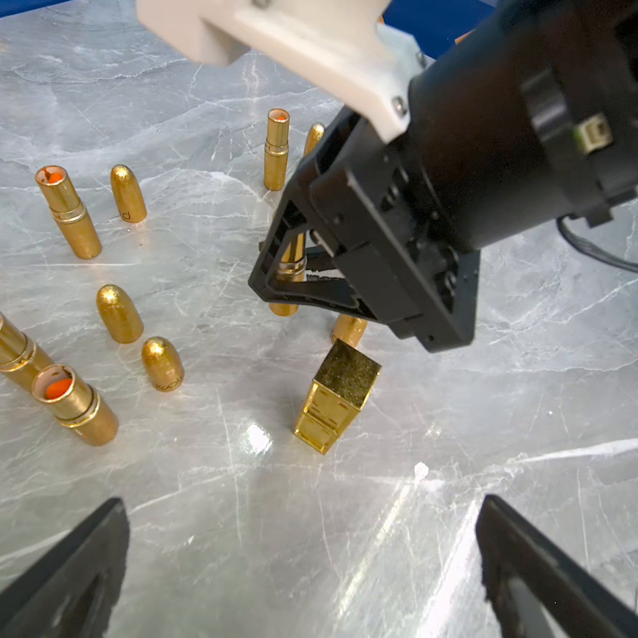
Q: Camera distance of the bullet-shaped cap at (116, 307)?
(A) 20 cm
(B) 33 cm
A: (A) 20 cm
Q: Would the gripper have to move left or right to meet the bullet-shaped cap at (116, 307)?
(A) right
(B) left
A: (B) left
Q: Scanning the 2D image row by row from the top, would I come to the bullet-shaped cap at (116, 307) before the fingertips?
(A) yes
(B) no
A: (A) yes
